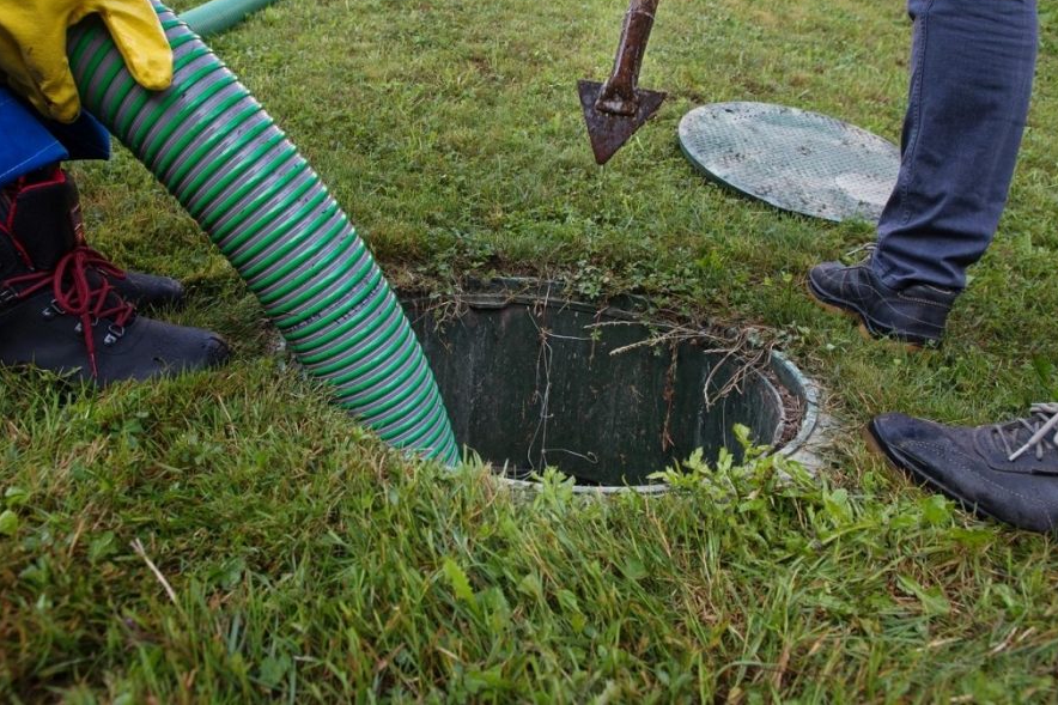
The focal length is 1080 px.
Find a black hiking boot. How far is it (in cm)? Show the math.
Location: (882, 303)
Edges: (808, 278), (944, 324)
Span in the image = sqrt((944 - 808)^2 + (324 - 278)^2) = 144 px
True span ≈ 23.8 cm
Distance = focal length * true span / span in the image = 1080 * 23.8 / 144 = 178.5 cm
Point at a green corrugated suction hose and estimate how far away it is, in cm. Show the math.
Location: (274, 202)
Edges: (154, 1), (423, 456)
Span in the image = sqrt((423 - 154)^2 + (456 - 1)^2) = 529 px
True span ≈ 71.3 cm
Distance = focal length * true span / span in the image = 1080 * 71.3 / 529 = 145.6 cm
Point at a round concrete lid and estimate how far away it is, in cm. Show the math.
Location: (791, 158)
Edges: (679, 127), (894, 184)
Span in the image = sqrt((894 - 679)^2 + (184 - 127)^2) = 222 px
True span ≈ 52.6 cm
Distance = focal length * true span / span in the image = 1080 * 52.6 / 222 = 255.9 cm
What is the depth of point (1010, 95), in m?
1.638
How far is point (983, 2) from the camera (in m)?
1.649
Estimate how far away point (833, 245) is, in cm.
213.2
